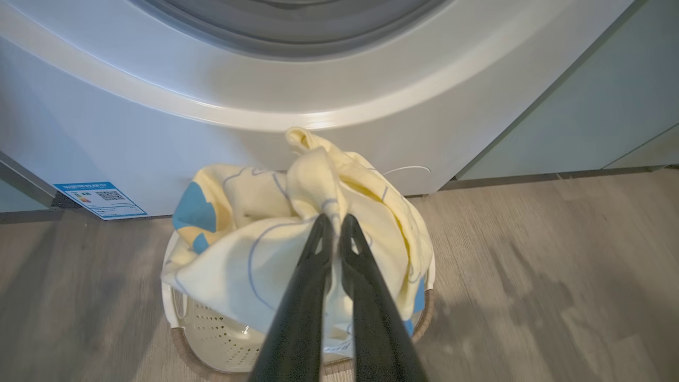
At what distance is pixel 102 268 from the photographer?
1.296ft

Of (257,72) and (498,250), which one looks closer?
(257,72)

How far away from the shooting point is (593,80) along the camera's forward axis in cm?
29.7

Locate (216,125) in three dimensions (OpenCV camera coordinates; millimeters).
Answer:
(-127, -62, 266)

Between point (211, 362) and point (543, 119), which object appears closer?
point (211, 362)

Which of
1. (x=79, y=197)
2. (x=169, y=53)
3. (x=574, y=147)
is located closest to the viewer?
(x=169, y=53)

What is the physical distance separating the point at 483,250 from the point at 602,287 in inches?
11.49

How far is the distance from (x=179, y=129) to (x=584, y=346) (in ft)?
2.484

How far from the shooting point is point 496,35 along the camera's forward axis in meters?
0.238

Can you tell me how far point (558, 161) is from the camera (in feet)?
1.642

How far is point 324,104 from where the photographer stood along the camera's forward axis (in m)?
0.287

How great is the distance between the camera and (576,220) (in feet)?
2.017

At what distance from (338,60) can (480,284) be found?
0.477 m

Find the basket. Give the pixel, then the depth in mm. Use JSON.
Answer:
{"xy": [212, 335], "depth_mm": 319}

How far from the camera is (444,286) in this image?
0.473 metres

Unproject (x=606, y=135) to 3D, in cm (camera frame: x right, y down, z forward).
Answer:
(46.9, -8.9, 43.3)

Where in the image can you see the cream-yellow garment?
(249, 265)

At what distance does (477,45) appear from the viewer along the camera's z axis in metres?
0.247

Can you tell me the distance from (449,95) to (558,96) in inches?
6.25
